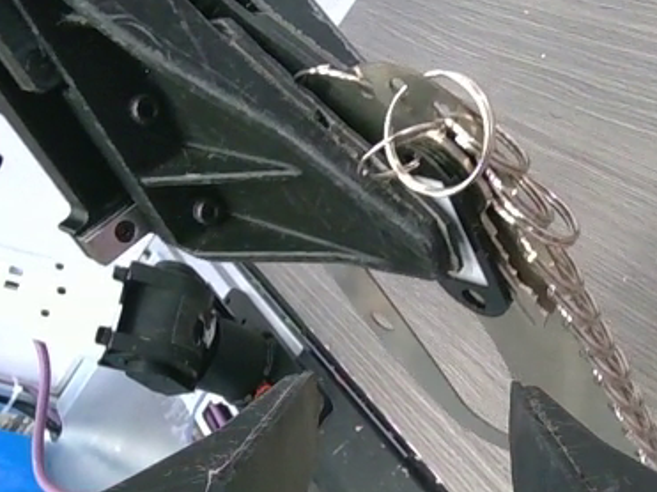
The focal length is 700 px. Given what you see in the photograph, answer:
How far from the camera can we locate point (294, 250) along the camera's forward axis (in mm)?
171

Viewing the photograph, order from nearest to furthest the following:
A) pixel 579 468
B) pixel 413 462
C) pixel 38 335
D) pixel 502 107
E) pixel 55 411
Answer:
pixel 579 468
pixel 413 462
pixel 38 335
pixel 502 107
pixel 55 411

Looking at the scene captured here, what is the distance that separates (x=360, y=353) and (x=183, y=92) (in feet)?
1.292

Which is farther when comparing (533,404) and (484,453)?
(484,453)

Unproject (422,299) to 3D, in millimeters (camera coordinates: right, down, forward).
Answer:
(70, 40, 511)

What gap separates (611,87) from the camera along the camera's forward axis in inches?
18.30

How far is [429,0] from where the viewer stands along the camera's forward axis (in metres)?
0.659

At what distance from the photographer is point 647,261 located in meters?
0.393

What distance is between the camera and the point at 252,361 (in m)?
0.576

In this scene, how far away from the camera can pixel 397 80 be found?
0.135 meters

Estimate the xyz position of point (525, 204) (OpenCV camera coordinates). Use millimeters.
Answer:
(38, -8, 131)

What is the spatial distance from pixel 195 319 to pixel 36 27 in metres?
0.385

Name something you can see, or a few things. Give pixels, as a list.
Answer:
- keyring (432, 133)
- silver link chain (599, 354)

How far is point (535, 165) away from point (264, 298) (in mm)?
282

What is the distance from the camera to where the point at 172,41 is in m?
0.146

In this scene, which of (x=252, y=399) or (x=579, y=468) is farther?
(x=252, y=399)

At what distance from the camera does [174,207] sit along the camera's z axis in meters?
0.181

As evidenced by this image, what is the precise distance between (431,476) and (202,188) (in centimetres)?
32.4
